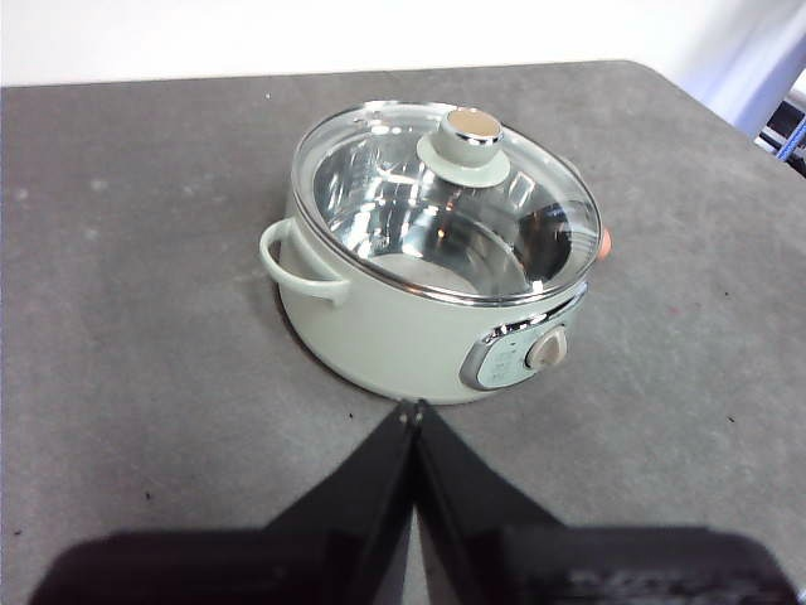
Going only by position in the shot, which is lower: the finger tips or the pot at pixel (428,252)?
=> In the shot, the finger tips appear lower than the pot at pixel (428,252).
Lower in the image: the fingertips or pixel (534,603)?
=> Pixel (534,603) is lower in the image.
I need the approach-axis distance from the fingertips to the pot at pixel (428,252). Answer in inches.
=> Around 16.6 inches forward.
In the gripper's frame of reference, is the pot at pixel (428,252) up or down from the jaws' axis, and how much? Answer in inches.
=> Shift 3.0 inches down.
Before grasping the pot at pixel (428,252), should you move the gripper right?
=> yes
